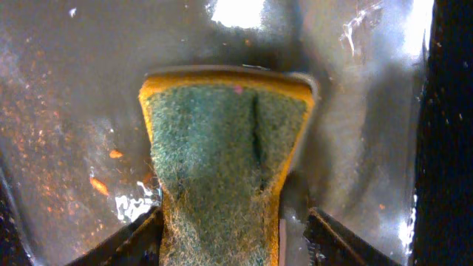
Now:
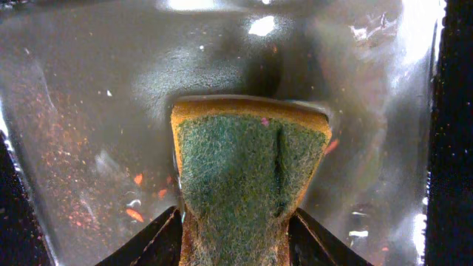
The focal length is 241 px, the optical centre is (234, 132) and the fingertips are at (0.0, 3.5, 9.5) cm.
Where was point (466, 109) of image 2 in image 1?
[465, 72]
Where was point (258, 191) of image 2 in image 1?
[235, 167]
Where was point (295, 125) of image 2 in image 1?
[272, 93]
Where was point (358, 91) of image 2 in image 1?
[346, 58]
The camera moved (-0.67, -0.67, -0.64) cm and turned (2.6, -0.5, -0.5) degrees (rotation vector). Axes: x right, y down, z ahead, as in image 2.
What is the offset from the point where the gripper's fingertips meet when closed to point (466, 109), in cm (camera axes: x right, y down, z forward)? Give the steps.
Match in image 1: (465, 72)
Lens distortion: small
With the camera's turn undone = (465, 72) rotated by (-2.6, 0.5, 0.5) degrees = (467, 85)
Disparity in y = 85 - 109 = -24 px
Pixels from centre = 85 - 132 = -47 px
Depth = (focal length · move down - pixels from centre · move ahead) / disparity = (241 · (-0.67) - (-47) · (-0.64)) / (-24) = (-161.47 - 30.08) / (-24) = -191.55 / (-24) = 8.0 cm
Right of the camera ≈ 7.8 cm
Down from the camera ≈ -0.7 cm
Offset = (right, down, depth) - fingertips = (7.8, -0.7, 8.0) - (0.0, 3.5, 9.5) = (7.8, -4.2, -1.5) cm
Between the fingers? no
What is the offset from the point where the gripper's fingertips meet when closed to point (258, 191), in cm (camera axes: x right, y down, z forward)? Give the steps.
Match in image 1: (235, 167)
Lens distortion: small
With the camera's turn undone = (235, 167) rotated by (-2.6, 0.5, 0.5) degrees = (237, 178)
Disparity in x = 237 - 258 = -21 px
Pixels from centre = 237 - 234 = 3 px
Depth = (focal length · move right - pixels from centre · move ahead) / disparity = (241 · (-0.67) - 3 · (-0.64)) / (-21) = (-161.47 - (-1.92)) / (-21) = -159.55 / (-21) = 7.6 cm
Right of the camera = (x - centre x) · depth / focal length = (258 - 234) · 7.6 / 241 = 0.8 cm
Down from the camera = (y - centre y) · depth / focal length = (191 - 132) · 7.6 / 241 = 1.9 cm
Offset = (right, down, depth) - fingertips = (0.8, 1.9, 7.6) - (0.0, 3.5, 9.5) = (0.8, -1.6, -1.9) cm
Between the fingers? no
